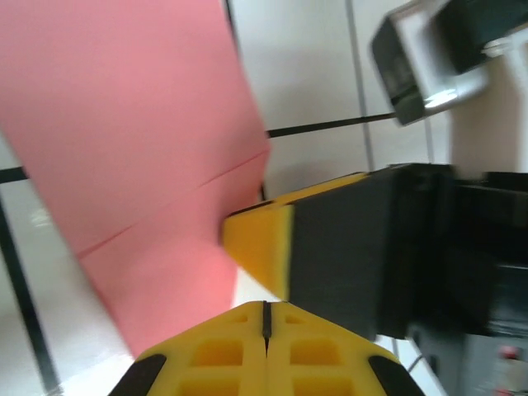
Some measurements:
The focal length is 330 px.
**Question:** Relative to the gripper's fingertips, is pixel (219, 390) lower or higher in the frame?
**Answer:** lower

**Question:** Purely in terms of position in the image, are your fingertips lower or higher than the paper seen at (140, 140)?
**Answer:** lower

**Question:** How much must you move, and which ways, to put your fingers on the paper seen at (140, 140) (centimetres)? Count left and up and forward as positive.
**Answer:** (5, 4, 5)

